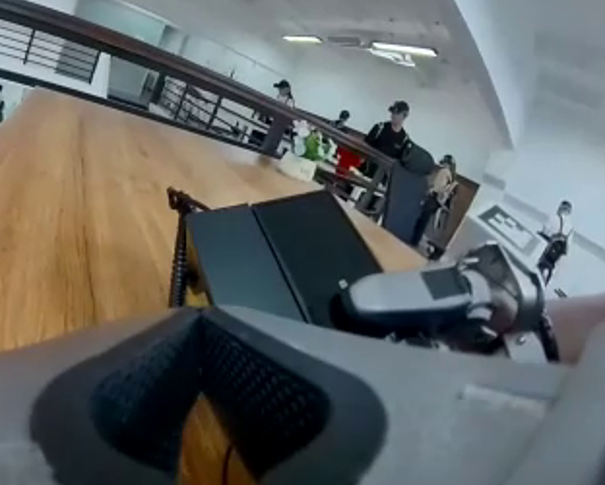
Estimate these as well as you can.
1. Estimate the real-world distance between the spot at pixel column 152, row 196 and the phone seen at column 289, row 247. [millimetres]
266
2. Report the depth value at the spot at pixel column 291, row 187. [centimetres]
86.8
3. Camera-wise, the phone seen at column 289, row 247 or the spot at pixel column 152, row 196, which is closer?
phone seen at column 289, row 247
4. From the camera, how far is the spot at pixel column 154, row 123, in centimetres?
74.9
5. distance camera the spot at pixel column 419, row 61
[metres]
5.104
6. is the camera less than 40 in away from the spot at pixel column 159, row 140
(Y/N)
Y
